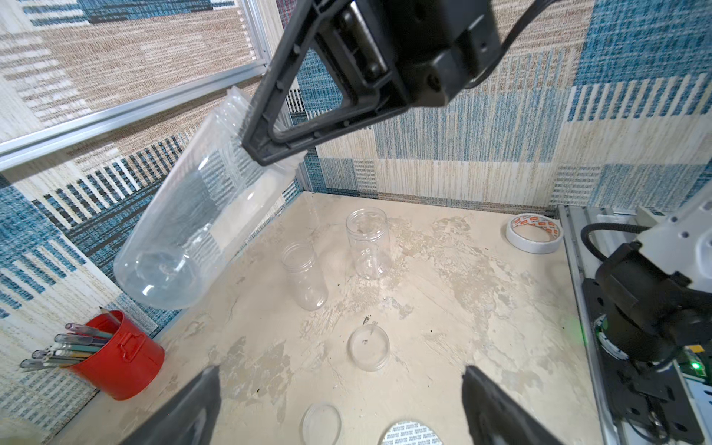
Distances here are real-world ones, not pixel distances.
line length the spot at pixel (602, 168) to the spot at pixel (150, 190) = 923 millimeters.
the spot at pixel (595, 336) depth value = 354 millimeters.
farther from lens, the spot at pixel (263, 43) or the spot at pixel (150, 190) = The spot at pixel (263, 43).
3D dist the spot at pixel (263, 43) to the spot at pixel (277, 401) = 768 millimeters.
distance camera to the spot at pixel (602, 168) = 497 millimeters.
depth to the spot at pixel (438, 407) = 333 millimeters.
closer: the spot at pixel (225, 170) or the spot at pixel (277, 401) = The spot at pixel (225, 170).
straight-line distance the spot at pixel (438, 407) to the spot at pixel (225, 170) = 381 millimeters.
